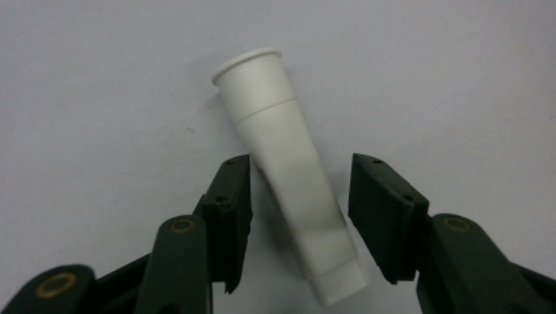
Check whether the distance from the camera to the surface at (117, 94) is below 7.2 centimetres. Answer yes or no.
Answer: no
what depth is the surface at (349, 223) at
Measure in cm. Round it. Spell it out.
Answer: eleven centimetres
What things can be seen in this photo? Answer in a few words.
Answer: A white tube-like object, two black gripper fingers, a plain pale surface
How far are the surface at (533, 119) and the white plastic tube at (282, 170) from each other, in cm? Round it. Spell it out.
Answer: twelve centimetres
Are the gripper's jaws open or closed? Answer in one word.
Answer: Open
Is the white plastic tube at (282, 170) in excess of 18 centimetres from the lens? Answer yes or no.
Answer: no
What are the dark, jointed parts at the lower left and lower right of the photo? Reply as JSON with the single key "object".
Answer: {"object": "gripper fingers"}
